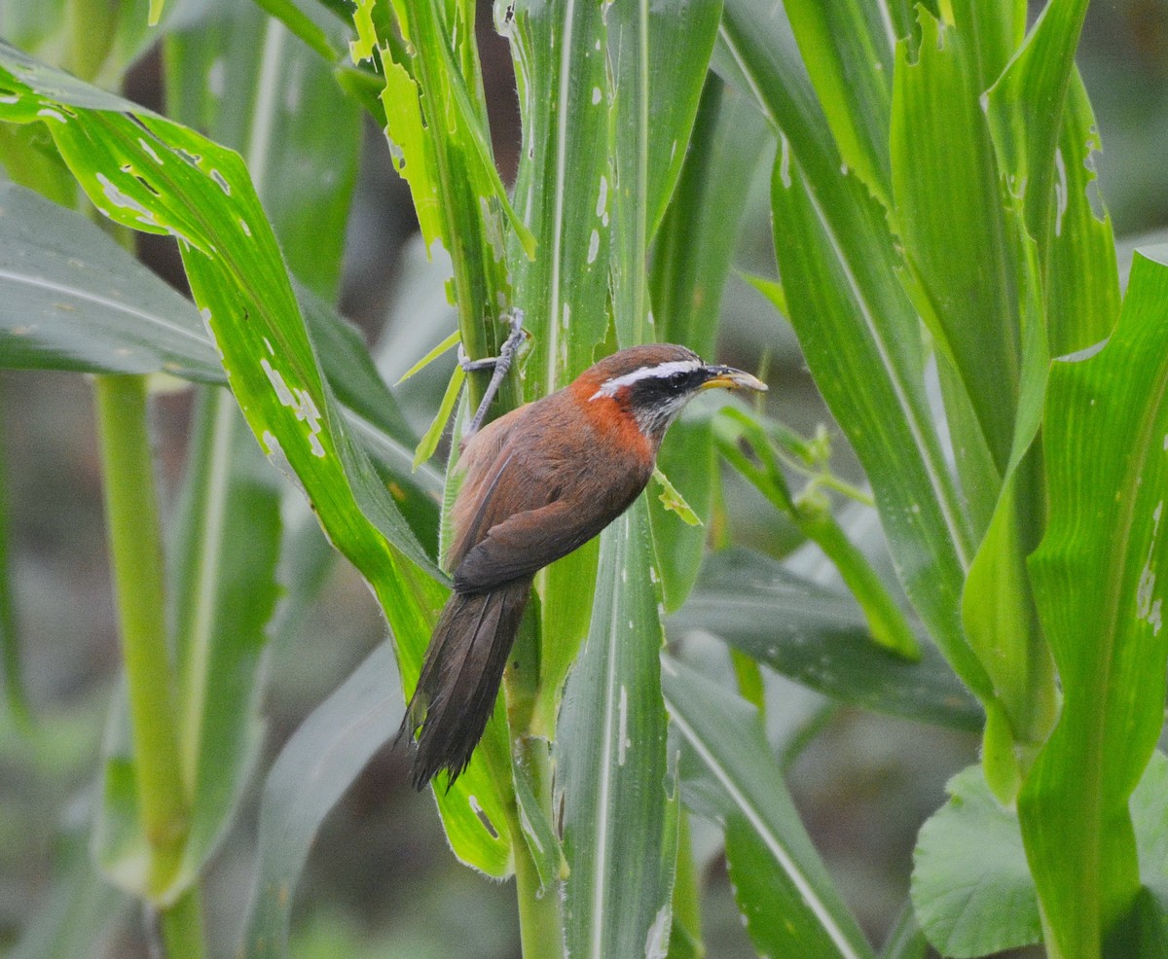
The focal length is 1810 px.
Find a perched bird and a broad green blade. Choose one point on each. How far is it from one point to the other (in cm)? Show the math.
Perched bird: at (538, 521), depth ≈ 61.6 cm
Broad green blade: at (874, 392), depth ≈ 69.1 cm
Offset across the image ≈ 13.5 cm
Depth offset = 69.1 - 61.6 = 7.5 cm
Total distance = √(offset across the image² + depth offset²) = √(13.5² + 7.5²) = 15.4 cm
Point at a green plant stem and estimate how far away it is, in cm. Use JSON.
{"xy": [140, 614], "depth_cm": 78.6}
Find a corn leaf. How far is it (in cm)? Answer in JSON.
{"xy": [696, 307], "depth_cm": 74.3}
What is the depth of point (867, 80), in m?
0.67
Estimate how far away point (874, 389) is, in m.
0.69
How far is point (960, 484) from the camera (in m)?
0.69
